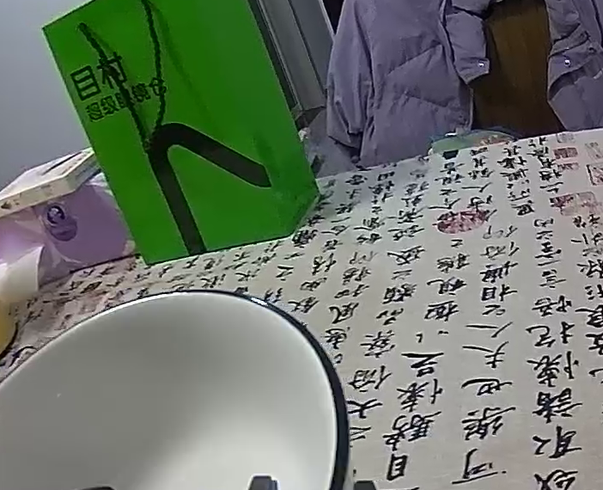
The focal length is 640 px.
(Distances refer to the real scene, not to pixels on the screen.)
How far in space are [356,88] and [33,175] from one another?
69.8 cm

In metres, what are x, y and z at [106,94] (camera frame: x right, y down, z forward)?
(-0.191, -0.152, 0.601)

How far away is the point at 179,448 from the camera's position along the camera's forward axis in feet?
0.573

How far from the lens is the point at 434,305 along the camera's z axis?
428 mm

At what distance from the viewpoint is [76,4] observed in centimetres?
286.3

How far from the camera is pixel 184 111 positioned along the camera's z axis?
0.586 m

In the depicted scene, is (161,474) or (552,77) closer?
(161,474)

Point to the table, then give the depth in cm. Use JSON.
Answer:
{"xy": [523, 272], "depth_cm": 42.5}

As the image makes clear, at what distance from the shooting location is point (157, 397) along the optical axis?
17.5 cm

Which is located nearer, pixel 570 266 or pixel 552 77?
pixel 570 266

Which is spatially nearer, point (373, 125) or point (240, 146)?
point (240, 146)

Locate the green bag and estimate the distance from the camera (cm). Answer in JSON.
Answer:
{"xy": [180, 110], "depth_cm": 58.6}

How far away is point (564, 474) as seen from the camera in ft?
0.869

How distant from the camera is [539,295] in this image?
0.398 metres

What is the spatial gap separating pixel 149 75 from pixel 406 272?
303 mm

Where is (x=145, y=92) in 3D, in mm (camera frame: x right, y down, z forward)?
(-147, -148, 587)

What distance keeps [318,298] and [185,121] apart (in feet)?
0.733

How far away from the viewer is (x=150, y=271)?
2.172 ft

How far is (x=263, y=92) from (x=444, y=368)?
355 mm
